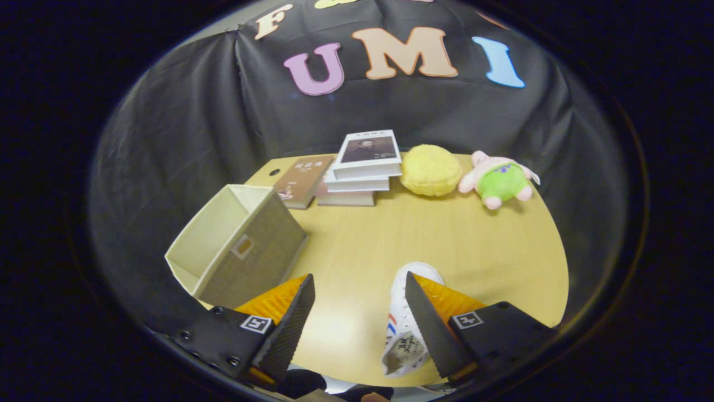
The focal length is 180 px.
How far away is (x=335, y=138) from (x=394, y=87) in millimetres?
408

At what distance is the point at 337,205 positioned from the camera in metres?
0.499

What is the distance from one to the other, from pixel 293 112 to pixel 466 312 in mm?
1032

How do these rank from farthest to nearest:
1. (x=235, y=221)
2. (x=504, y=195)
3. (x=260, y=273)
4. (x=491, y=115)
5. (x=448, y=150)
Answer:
(x=448, y=150), (x=491, y=115), (x=235, y=221), (x=504, y=195), (x=260, y=273)

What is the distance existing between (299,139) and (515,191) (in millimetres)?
997

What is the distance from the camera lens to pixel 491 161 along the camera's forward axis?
0.383m

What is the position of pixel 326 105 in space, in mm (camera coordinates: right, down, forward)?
(-164, -551, 722)

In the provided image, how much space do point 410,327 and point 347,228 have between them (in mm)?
290

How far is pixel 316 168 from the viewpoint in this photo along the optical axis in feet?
2.027

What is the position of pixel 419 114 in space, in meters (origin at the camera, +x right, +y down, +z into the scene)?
(0.241, -0.439, 0.630)

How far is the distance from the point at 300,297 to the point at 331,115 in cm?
87.4

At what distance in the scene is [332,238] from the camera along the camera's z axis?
1.374 ft

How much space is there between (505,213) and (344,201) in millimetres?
433

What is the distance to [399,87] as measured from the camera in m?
0.566

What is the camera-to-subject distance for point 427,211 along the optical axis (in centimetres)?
42.8

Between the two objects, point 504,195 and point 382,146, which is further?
point 382,146

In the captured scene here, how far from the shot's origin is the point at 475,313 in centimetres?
6.5

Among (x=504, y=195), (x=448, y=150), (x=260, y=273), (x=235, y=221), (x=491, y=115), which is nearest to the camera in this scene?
(x=260, y=273)

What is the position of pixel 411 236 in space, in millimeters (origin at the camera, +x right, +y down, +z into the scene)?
(111, 70, 383)

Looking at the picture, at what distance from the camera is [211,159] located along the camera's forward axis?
717 mm

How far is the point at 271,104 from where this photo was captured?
753 millimetres

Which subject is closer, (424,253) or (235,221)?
(424,253)

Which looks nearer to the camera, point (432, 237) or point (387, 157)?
point (432, 237)
